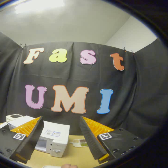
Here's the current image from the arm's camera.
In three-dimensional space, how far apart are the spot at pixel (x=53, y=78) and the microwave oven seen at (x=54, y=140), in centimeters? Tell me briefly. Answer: Around 66.9 centimetres.
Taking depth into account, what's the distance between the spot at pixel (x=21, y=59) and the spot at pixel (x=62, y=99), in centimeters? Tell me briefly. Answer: Best guess: 91.8 centimetres.
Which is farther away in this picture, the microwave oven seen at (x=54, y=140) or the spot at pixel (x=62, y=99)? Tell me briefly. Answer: The more distant is the spot at pixel (x=62, y=99).
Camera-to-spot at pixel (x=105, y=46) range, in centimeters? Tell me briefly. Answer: Its depth is about 92.4 centimetres.
